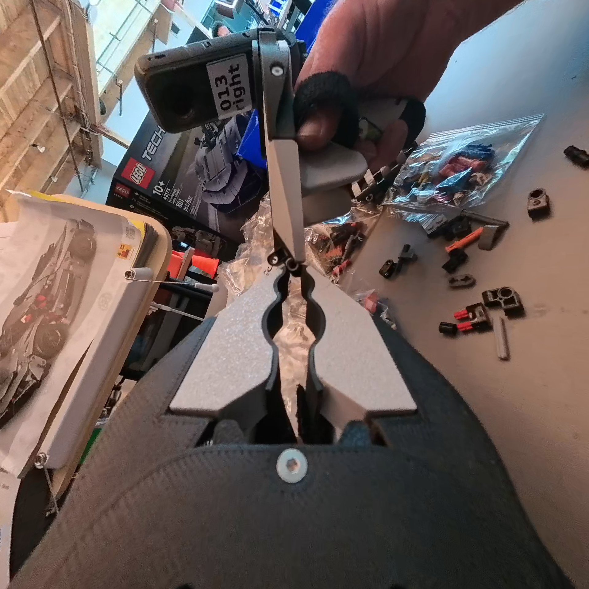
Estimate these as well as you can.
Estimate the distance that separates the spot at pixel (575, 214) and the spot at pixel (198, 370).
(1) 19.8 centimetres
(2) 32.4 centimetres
1
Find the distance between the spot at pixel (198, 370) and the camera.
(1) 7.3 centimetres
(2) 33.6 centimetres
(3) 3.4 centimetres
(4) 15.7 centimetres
1
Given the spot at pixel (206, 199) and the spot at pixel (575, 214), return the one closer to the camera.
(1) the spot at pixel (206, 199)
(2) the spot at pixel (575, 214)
2
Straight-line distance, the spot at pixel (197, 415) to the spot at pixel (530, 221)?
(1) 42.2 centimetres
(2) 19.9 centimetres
2
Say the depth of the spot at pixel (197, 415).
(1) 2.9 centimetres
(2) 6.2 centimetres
2
